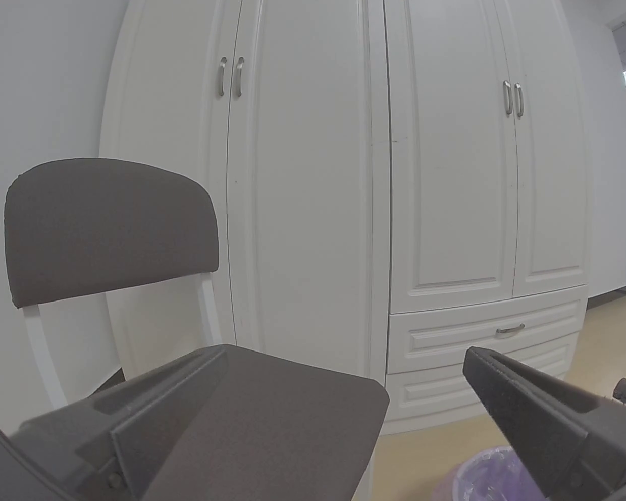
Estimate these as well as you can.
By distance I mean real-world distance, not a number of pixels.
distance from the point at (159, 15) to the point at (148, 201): 0.63m
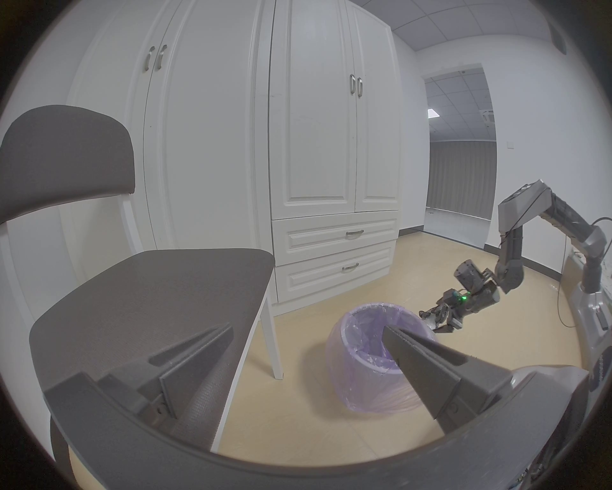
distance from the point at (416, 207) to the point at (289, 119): 2.22m
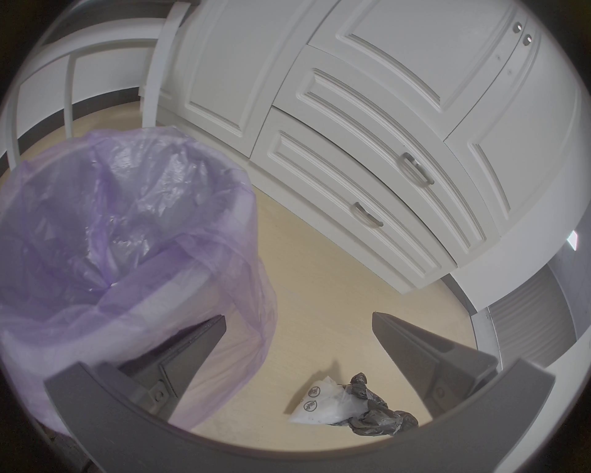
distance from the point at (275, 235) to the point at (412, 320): 0.67m
